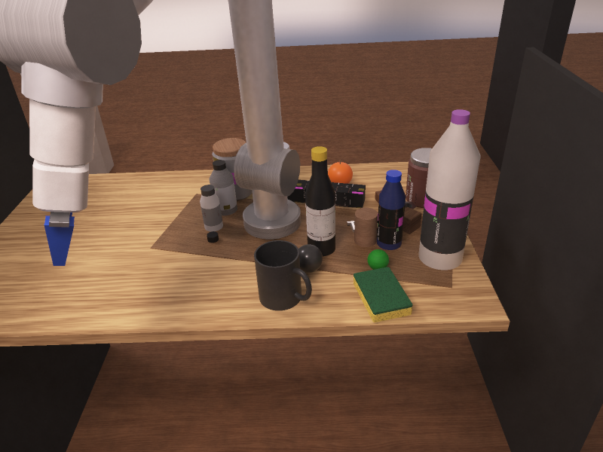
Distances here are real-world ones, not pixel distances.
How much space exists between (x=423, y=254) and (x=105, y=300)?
63.1cm

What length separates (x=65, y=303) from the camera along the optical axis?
95.3cm

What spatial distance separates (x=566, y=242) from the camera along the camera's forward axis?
3.481 ft

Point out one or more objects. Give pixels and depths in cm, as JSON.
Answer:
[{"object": "bottle", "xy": [320, 204], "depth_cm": 96.9}, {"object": "cylinder", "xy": [365, 227], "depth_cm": 103.1}]

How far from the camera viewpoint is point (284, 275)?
86.8 centimetres

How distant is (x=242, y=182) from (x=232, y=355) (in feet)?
2.941

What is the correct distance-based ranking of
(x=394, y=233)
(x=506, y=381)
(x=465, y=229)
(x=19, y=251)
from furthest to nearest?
(x=506, y=381)
(x=19, y=251)
(x=394, y=233)
(x=465, y=229)

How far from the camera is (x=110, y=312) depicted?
929mm

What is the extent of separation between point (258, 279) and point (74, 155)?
0.439m

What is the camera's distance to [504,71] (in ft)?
8.746

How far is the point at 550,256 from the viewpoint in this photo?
1.134 metres

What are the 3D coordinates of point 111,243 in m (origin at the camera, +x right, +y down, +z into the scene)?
(-0.429, 0.040, 1.115)

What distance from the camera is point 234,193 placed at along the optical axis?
1.182m

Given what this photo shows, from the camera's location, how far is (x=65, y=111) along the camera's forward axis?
0.508 metres

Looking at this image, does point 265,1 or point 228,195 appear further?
point 228,195

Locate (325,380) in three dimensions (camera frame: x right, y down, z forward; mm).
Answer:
(79, 514, 1650)

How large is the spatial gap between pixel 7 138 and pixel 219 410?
0.994m

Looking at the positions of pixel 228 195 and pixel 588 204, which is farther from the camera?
pixel 228 195
